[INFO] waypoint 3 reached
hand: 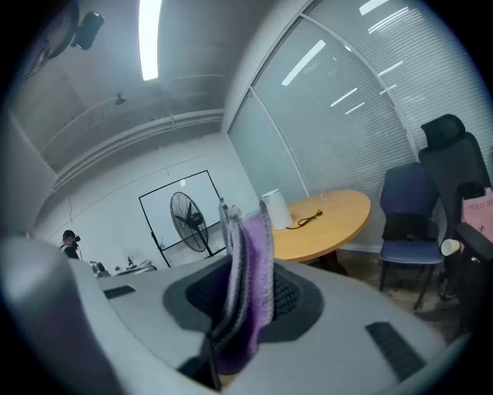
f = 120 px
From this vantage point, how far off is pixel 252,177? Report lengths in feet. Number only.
7.2
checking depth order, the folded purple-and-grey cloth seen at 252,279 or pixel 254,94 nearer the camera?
folded purple-and-grey cloth seen at 252,279
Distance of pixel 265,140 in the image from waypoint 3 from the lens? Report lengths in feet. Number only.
5.0
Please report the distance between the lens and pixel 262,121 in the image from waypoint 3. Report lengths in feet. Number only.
4.6
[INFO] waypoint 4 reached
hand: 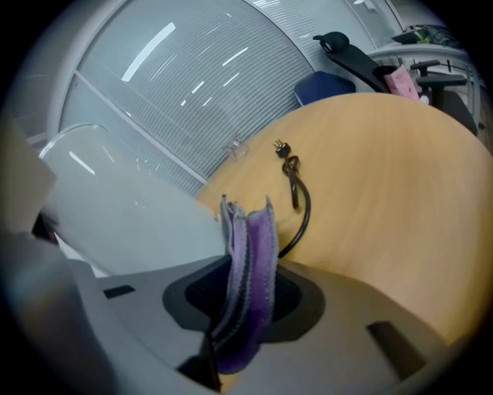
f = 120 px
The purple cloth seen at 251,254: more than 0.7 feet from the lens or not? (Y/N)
N
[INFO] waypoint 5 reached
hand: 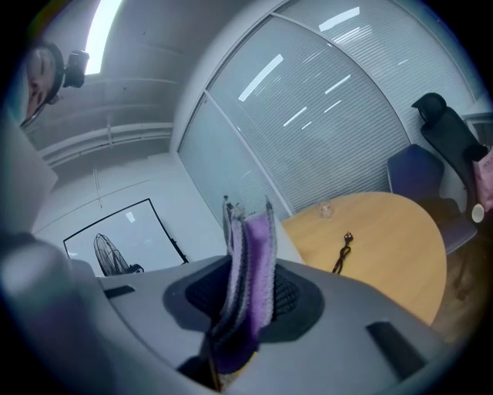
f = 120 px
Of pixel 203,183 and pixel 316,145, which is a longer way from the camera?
pixel 203,183
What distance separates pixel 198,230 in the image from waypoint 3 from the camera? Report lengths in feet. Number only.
4.6
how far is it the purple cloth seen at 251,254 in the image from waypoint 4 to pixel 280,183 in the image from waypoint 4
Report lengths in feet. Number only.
0.5
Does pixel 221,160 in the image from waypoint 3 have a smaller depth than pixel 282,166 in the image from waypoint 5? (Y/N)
N
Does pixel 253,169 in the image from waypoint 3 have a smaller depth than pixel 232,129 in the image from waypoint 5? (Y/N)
N
